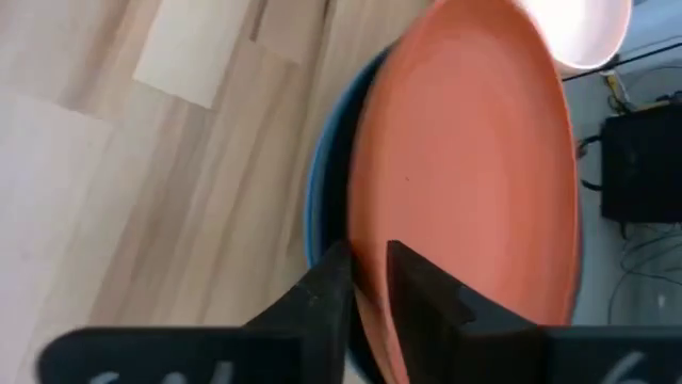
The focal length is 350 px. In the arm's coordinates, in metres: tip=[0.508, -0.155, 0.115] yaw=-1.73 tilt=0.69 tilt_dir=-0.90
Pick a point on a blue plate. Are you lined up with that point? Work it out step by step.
Blue plate: at (325, 203)
Spot straight below the gripper: (372, 253)
Error right in the image ≈ -0.008 m
Error up in the image ≈ 0.017 m
Image right, in the arm's axes = (cos(yaw), sin(yaw)) = (cos(-1.73), sin(-1.73)) = (-0.159, -0.987)
Image up, in the arm's axes = (-sin(yaw), cos(yaw)) = (0.987, -0.159)
Move = error right × image right + error up × image up = -0.008 × (-0.159, -0.987) + 0.017 × (0.987, -0.159) = (0.018, 0.005) m
Goal = tip + move = (0.508, -0.155) + (0.018, 0.005) = (0.526, -0.150) m
Length of the move = √(0.018² + 0.005²) = 0.019 m
Lined up (within 0.02 m)? 0.019 < 0.02, so yes
